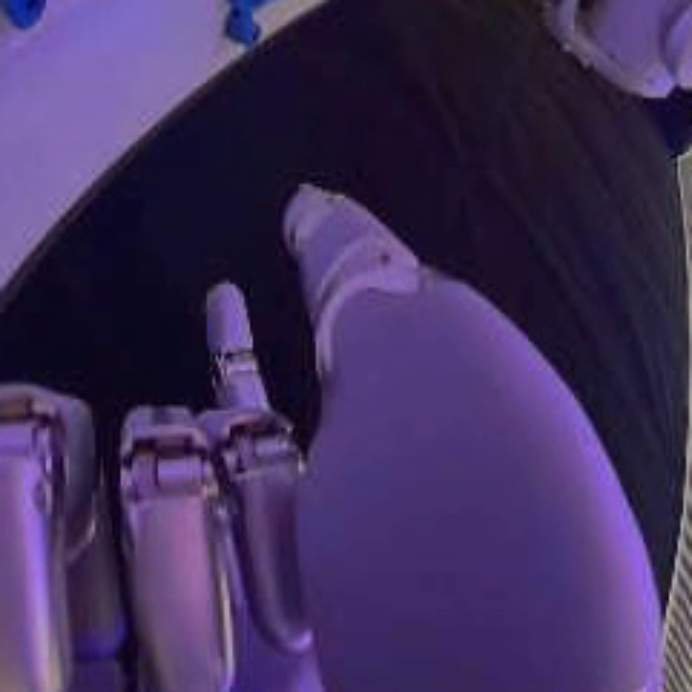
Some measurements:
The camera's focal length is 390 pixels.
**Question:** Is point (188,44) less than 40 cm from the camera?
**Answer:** Yes.

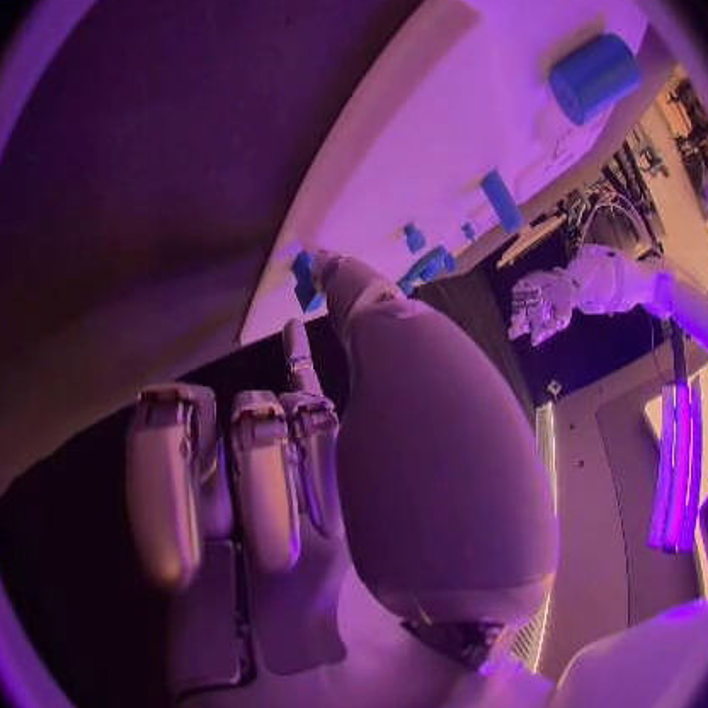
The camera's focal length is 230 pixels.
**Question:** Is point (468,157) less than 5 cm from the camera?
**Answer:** No.

